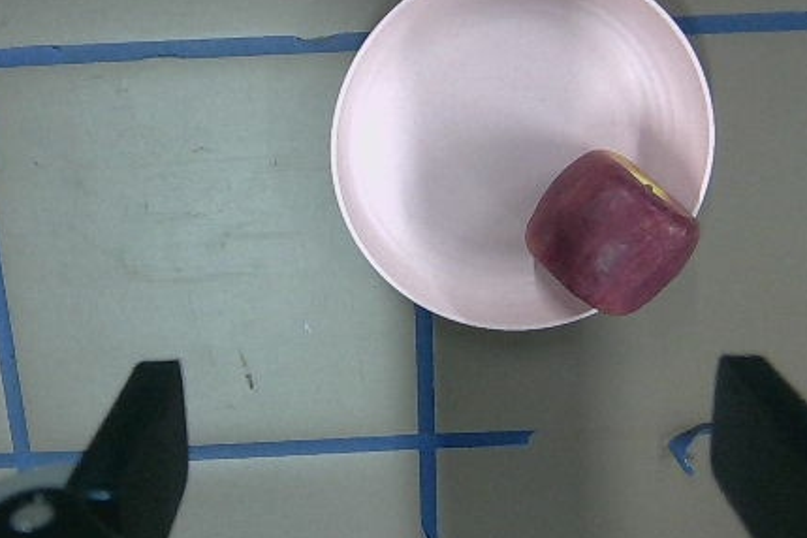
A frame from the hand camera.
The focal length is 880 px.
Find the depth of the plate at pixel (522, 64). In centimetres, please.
46.3
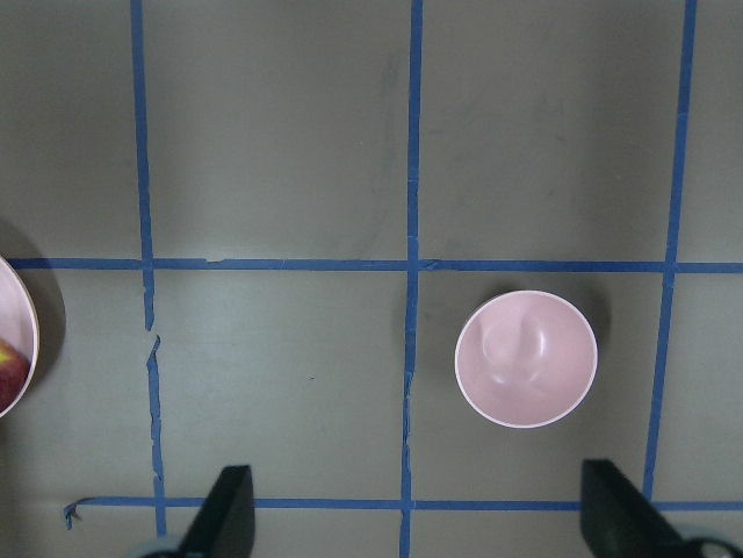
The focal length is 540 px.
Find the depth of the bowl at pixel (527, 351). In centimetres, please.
50.4
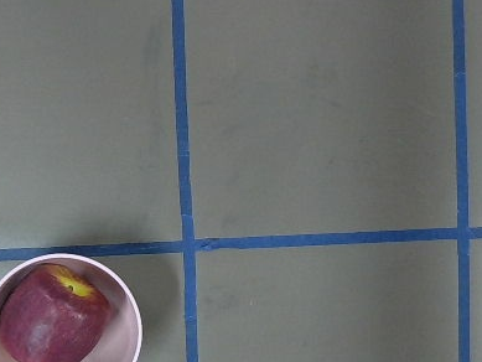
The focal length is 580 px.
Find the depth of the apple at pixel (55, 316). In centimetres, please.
43.8
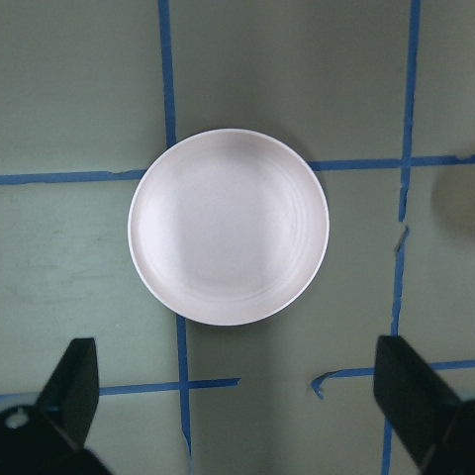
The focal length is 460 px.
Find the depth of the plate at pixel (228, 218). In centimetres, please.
47.1
